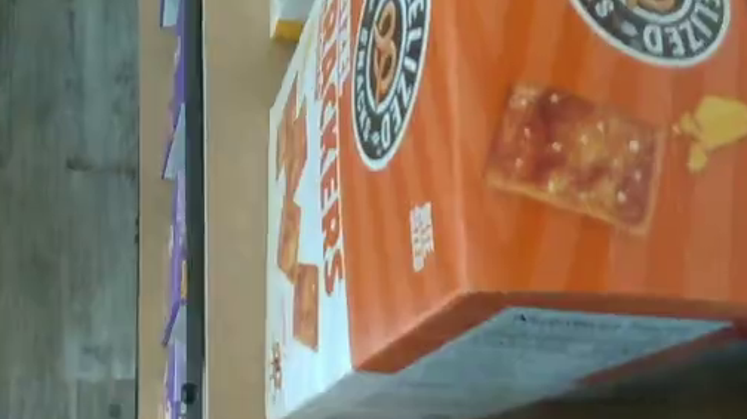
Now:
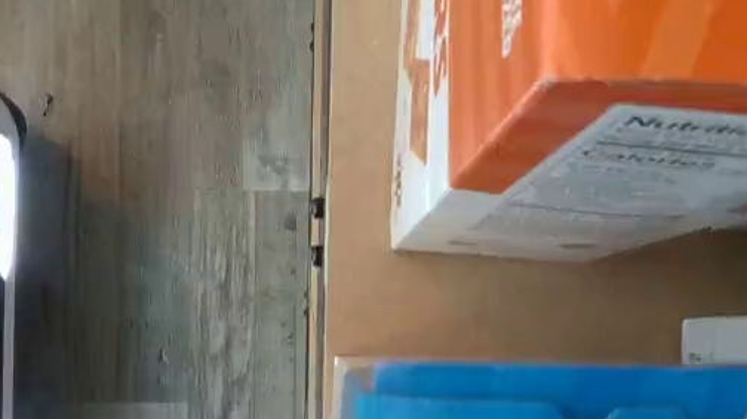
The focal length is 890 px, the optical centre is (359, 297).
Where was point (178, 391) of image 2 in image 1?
out of view
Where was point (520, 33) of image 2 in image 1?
[434, 256]
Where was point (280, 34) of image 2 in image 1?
[103, 229]
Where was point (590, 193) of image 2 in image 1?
[468, 371]
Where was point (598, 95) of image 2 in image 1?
[497, 301]
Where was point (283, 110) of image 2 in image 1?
[107, 300]
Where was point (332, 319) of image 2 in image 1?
out of view
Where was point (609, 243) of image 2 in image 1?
[467, 413]
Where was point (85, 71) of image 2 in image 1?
out of view
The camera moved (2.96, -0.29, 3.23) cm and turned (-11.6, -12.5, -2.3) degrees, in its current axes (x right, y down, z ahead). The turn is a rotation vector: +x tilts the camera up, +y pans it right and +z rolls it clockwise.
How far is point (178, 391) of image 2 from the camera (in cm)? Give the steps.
Match in image 1: out of view, so can't triangulate
Depth by eye ≈ 102.7 cm
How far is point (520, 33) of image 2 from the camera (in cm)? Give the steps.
Match in image 1: (434, 256)
Lens distortion: small
Without the rotation = (434, 256) rotated by (11.6, 12.5, 2.3) degrees = (648, 72)
Shift in x = 648 − 520 = 128 px
Pixels from centre = 648 − 359 = 289 px
Depth = (focal length × move right − pixels from centre × move ahead) ÷ shift = (890 × 2.96 − 289 × 3.23) ÷ 128 = (2634.4 − 933.47) ÷ 128 = 1700.93 ÷ 128 = 13.3 cm
